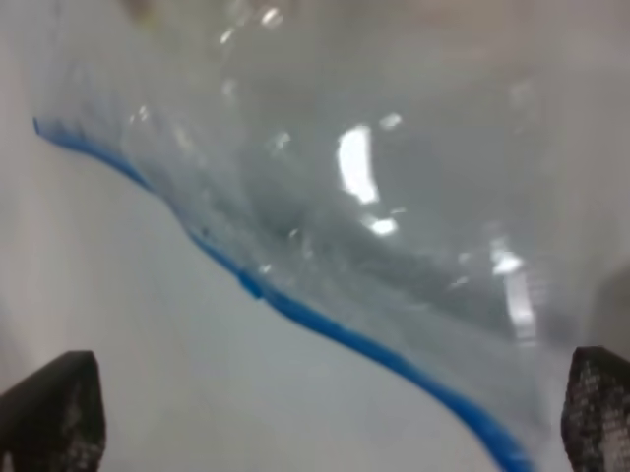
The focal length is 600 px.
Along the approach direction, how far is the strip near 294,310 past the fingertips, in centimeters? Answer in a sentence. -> Along the tool axis, the strip near 294,310 sits beyond the tool tip by 10.1 cm.
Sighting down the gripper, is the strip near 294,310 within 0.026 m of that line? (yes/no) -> No
